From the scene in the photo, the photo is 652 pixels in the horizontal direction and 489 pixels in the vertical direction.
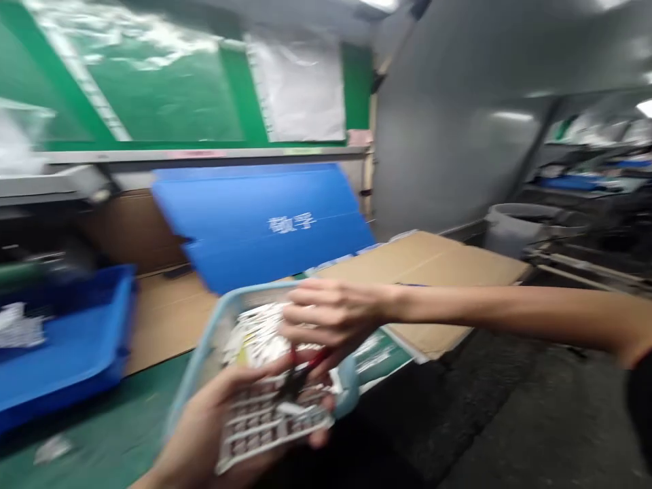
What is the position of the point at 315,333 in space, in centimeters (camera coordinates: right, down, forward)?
(-0.9, 11.0, 20.6)

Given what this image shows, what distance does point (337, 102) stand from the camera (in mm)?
611

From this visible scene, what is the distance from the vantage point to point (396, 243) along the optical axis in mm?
718

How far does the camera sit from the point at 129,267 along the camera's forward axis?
59.4 centimetres

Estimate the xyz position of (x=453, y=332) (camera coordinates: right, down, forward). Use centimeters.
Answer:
(24.6, 22.6, 39.0)

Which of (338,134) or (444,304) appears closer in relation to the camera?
(444,304)

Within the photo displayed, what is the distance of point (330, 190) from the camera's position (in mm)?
695

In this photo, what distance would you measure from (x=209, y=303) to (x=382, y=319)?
18.16 inches

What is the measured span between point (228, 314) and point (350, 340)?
0.958 ft

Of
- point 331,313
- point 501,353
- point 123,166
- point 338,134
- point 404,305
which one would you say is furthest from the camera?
point 501,353

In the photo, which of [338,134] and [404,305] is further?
[338,134]

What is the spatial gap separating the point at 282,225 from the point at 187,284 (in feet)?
0.99

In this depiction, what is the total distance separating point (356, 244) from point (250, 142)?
18.31 inches

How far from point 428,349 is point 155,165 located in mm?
750

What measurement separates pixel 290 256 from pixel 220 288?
19.3 centimetres

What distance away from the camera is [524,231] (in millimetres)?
1376

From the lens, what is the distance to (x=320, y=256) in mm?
647

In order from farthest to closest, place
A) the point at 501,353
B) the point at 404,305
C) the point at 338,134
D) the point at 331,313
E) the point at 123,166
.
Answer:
1. the point at 501,353
2. the point at 338,134
3. the point at 123,166
4. the point at 404,305
5. the point at 331,313

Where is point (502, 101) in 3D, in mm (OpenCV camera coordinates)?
(1155, -1248, 1282)

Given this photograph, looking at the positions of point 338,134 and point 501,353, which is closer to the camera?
point 338,134

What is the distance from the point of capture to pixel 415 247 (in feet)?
2.24

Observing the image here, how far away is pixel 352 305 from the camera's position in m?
0.21

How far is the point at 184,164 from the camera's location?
55.1 centimetres
